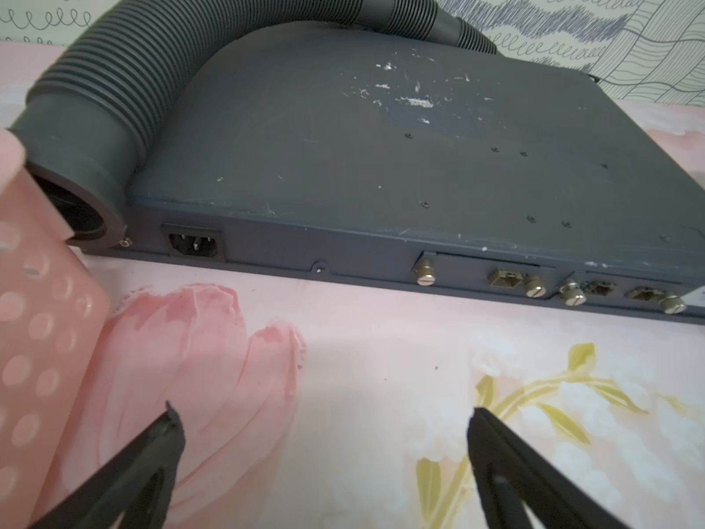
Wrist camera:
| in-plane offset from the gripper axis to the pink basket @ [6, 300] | Left 0.10m, then up 0.04m |
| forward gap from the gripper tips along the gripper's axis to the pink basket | 0.01m |
